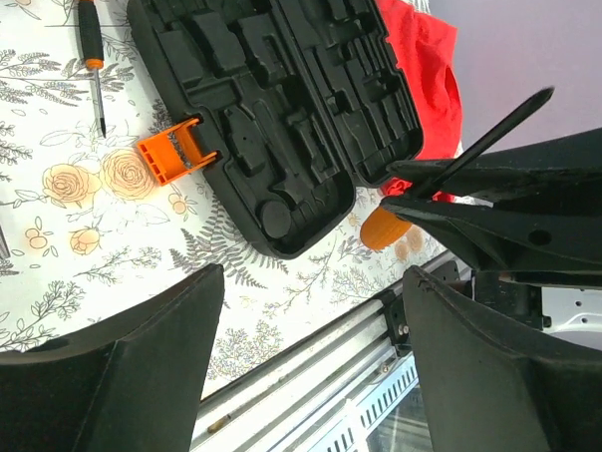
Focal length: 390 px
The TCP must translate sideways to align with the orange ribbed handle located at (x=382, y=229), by 46 millimetres right.
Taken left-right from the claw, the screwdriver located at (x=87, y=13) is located 159 millimetres left.
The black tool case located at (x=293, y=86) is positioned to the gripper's left.
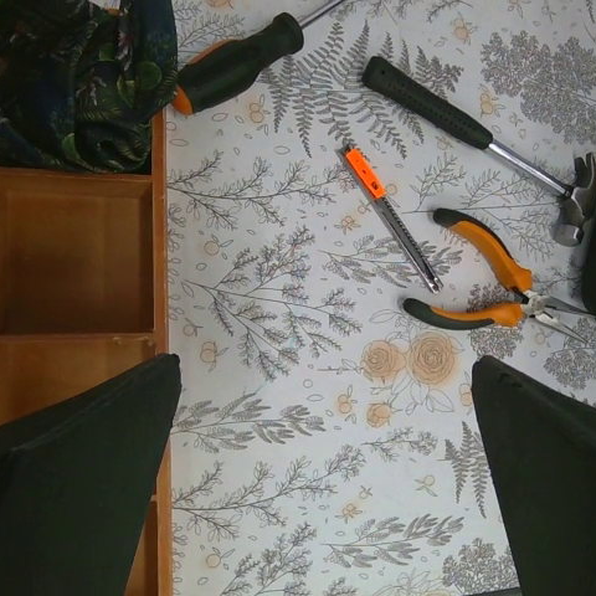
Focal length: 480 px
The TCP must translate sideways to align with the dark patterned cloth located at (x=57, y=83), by 125 millimetres left.
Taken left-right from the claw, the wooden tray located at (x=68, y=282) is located 153 millimetres left.
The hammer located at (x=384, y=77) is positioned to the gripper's right.
